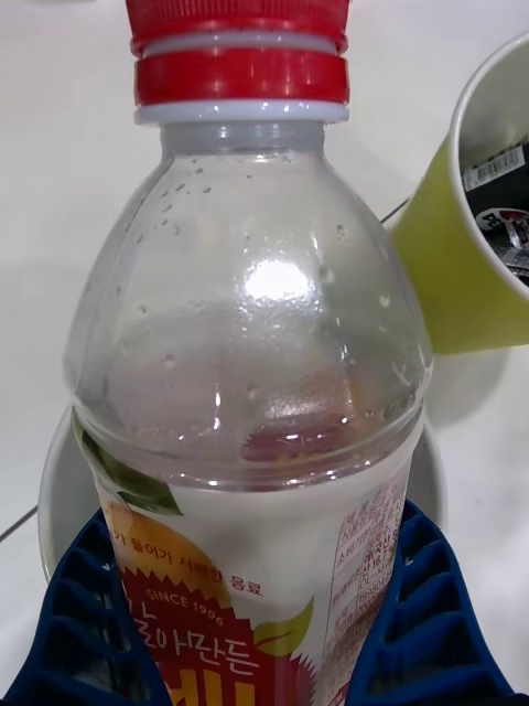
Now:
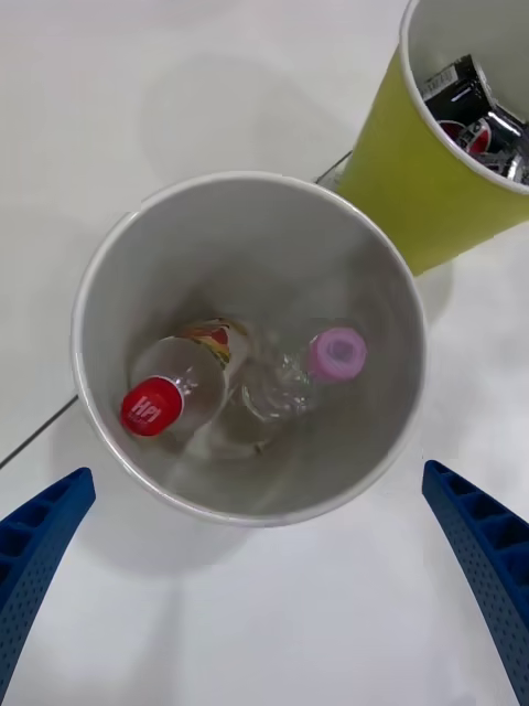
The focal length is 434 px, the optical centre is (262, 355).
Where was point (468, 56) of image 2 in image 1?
out of view
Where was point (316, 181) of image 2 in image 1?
hidden
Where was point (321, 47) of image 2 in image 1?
[380, 86]
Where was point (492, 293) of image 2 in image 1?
out of view
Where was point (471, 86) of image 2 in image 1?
out of view
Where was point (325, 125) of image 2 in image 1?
[375, 176]
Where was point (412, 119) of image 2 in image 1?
[456, 227]
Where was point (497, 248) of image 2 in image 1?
out of view
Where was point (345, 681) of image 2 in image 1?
out of view
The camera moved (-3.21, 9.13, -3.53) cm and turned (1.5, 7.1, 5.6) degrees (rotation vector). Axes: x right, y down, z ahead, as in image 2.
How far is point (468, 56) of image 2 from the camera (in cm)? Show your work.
Match in image 1: out of view, so can't triangulate
Depth ≈ 36.6 cm
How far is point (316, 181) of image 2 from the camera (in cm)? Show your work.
Match in image 1: hidden, so can't triangulate
Depth ≈ 53.3 cm
